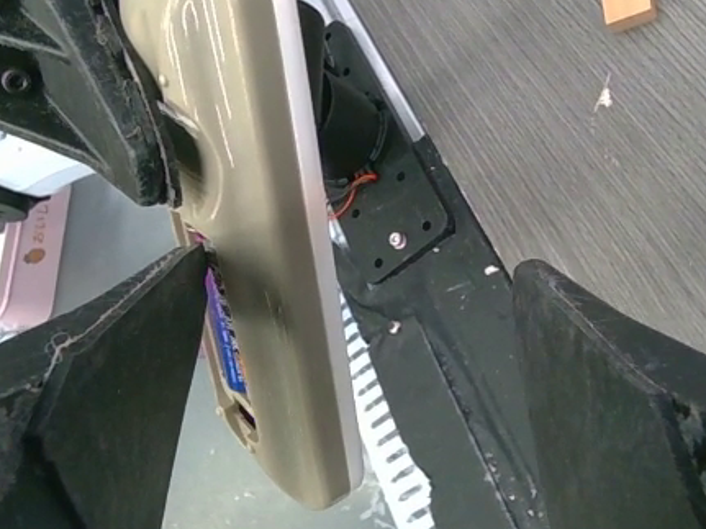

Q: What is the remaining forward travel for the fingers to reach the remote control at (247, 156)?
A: 0.2 inches
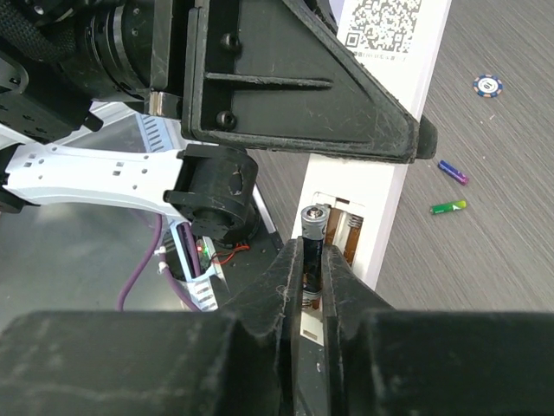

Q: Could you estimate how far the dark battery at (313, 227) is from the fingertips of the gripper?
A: 0.6 inches
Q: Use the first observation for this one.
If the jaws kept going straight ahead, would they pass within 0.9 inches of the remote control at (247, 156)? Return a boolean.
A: false
